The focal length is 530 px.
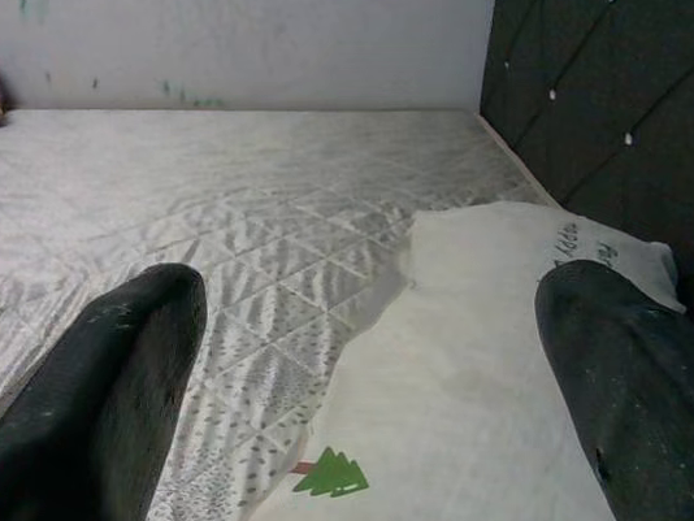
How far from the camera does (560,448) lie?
0.341 m

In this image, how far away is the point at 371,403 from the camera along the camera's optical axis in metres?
0.398

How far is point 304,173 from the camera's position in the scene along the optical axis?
1049 mm

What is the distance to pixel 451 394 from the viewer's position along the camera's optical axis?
0.383 metres

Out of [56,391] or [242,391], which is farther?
[242,391]

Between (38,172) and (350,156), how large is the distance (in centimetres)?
62.3

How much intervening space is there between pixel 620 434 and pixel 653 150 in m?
0.734

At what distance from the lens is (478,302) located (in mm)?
464

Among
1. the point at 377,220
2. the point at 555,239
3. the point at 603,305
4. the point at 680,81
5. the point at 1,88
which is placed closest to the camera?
the point at 603,305

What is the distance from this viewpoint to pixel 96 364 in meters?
0.064

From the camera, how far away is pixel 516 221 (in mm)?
597

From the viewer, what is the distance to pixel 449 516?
0.317 metres

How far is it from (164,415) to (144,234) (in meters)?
0.820

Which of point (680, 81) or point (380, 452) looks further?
point (680, 81)

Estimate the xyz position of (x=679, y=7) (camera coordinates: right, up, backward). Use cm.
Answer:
(39.9, 30.5, -64.1)

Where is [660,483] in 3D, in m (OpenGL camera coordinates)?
(0.040, -0.028, -0.068)

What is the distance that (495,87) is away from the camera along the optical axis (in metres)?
1.258

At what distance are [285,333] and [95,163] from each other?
2.195ft

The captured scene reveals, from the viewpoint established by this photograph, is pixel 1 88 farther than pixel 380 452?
Yes

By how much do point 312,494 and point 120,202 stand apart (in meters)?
0.748

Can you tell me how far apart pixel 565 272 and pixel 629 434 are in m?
0.031

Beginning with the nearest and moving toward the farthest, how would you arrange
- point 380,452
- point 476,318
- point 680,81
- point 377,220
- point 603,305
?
point 603,305 < point 380,452 < point 476,318 < point 680,81 < point 377,220

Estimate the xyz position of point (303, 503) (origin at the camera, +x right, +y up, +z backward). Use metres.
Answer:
(-0.028, -0.156, -0.340)
